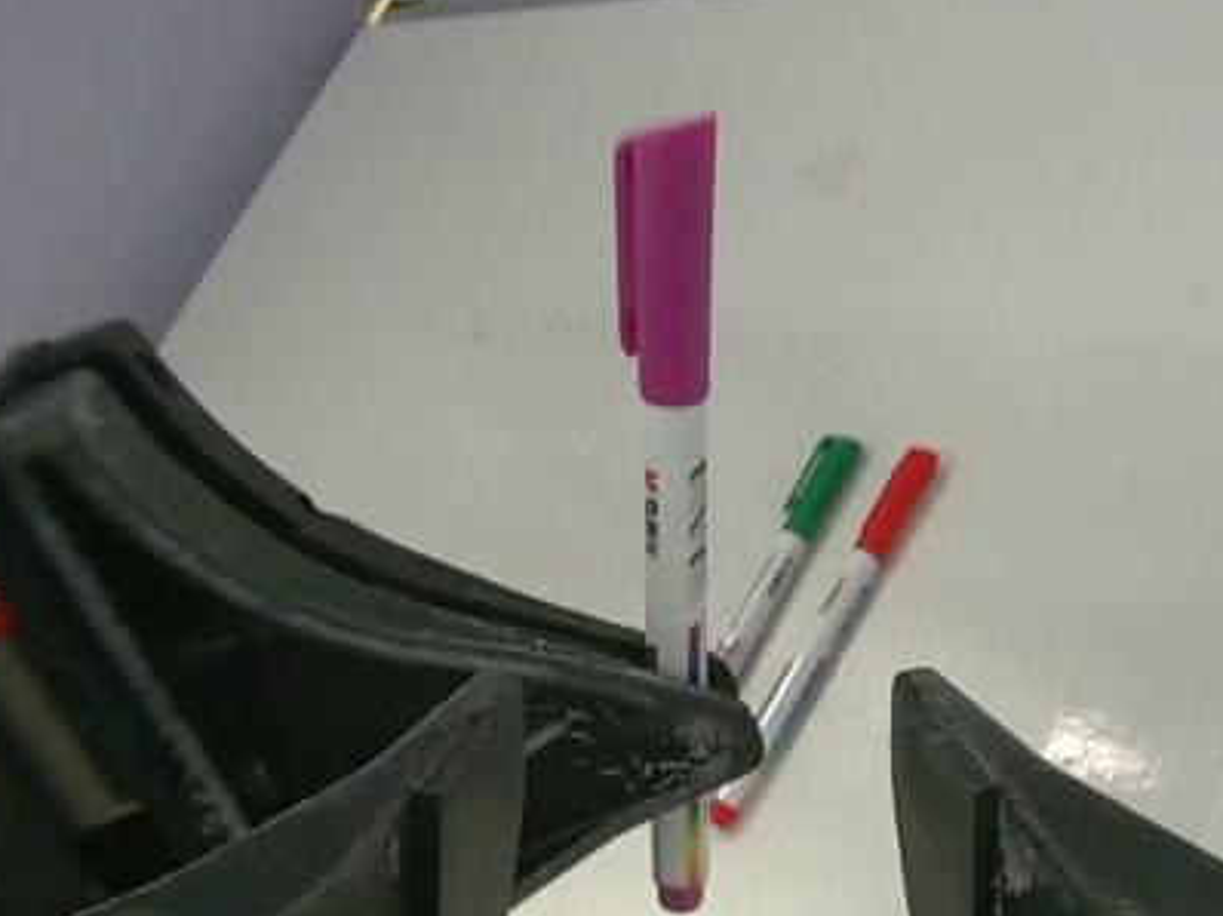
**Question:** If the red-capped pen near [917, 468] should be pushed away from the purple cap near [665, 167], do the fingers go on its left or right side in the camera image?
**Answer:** left

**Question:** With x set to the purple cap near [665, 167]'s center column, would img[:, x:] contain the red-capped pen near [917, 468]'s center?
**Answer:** yes

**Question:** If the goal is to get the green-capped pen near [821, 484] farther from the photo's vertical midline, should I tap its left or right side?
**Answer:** left

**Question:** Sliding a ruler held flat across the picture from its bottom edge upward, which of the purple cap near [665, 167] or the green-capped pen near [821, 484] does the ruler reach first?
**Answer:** the green-capped pen

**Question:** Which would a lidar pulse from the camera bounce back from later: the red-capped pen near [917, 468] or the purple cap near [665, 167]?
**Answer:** the red-capped pen

